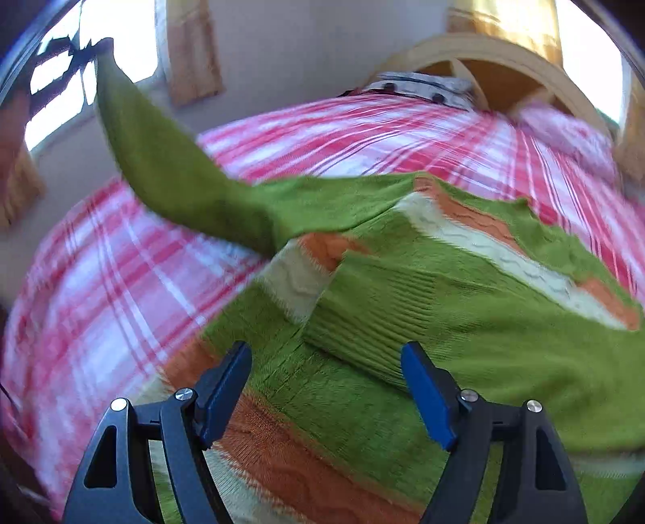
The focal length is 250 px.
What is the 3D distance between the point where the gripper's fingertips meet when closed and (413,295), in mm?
58

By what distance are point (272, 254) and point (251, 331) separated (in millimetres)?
66

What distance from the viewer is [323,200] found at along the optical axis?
228 mm

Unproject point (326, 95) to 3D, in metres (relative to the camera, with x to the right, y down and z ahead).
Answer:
(0.017, -1.381, 1.501)

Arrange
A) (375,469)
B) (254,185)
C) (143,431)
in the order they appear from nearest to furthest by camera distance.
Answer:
(143,431) → (375,469) → (254,185)

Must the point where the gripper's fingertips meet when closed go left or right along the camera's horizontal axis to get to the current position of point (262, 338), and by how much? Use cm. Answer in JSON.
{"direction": "left", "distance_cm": 3.5}

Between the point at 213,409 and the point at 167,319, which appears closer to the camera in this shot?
the point at 213,409

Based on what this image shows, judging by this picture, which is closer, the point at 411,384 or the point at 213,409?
the point at 213,409

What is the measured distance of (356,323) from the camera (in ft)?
0.42

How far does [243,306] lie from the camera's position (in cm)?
13.8

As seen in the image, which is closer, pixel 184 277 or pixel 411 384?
pixel 411 384

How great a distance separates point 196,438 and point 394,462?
0.08 meters

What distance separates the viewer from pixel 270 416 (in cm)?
10.0

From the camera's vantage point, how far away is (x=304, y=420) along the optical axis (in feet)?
0.33

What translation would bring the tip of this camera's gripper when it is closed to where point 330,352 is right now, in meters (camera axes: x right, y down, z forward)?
(0.002, 0.002, -0.007)

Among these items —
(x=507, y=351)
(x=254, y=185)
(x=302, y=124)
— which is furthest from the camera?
(x=302, y=124)

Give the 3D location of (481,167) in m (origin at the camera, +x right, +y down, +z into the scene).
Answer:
(0.242, -0.170, 0.295)

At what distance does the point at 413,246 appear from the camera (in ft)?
0.58

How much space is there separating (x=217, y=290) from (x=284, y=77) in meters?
1.71

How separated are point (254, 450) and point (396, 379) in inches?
2.92

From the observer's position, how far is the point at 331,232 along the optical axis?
175 millimetres

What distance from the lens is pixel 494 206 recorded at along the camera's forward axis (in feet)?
0.68

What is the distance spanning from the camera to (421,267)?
0.509ft

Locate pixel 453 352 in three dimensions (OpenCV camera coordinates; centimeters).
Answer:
(6.7, 3.9, 11.1)

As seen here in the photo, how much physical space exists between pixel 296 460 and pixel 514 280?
179 millimetres

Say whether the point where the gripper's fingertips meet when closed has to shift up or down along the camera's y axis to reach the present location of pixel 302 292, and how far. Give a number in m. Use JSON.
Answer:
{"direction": "up", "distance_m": 0.028}

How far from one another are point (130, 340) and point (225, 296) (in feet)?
0.27
